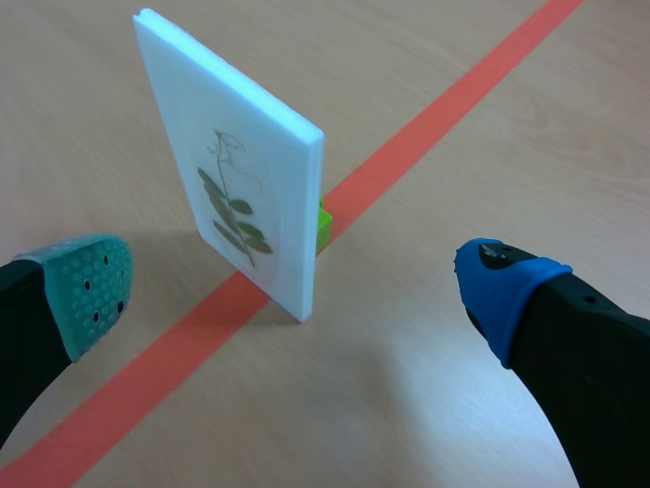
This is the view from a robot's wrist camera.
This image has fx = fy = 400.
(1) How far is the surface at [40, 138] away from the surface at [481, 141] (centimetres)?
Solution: 24.7 cm
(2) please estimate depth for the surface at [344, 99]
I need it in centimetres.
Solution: 24.4 cm
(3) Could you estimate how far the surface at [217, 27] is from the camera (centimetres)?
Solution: 27.5 cm
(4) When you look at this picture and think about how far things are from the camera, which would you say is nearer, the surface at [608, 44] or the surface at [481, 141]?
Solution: The surface at [481, 141]
